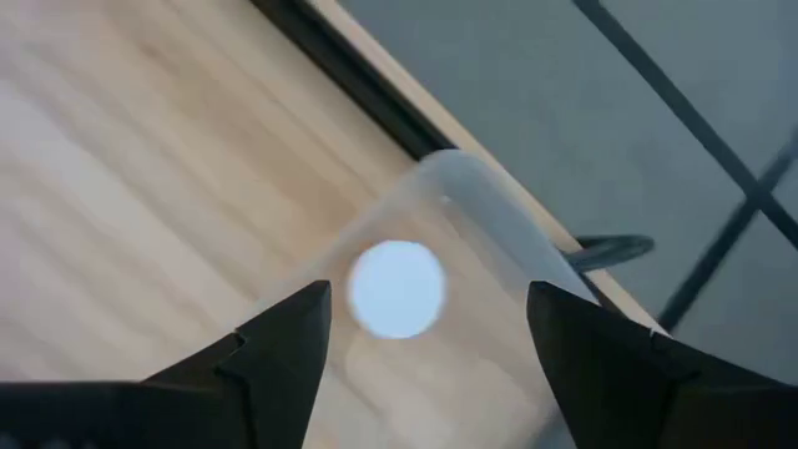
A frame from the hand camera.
The distance separating the white cap @ (398,289) from the fingertips is 7.8 cm.
